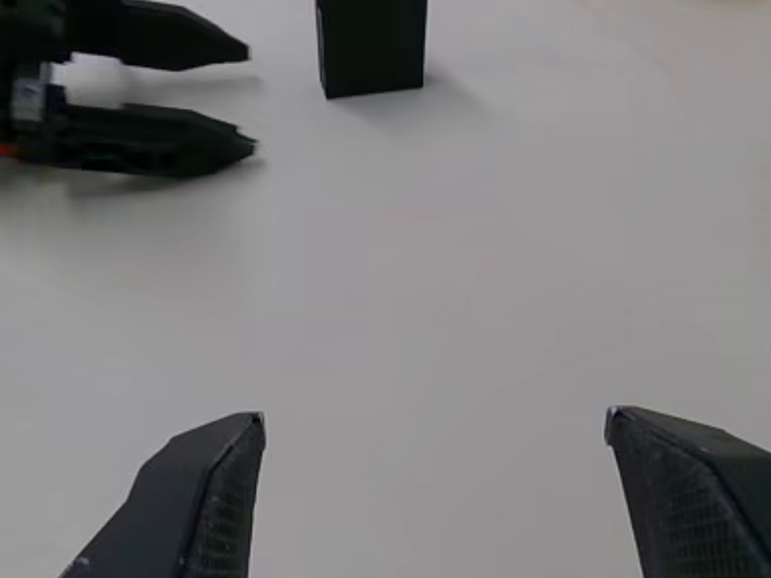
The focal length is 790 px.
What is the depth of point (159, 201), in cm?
29.6
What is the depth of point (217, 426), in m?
0.09
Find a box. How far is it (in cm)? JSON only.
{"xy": [372, 18], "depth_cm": 31.9}
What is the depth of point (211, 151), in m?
0.30
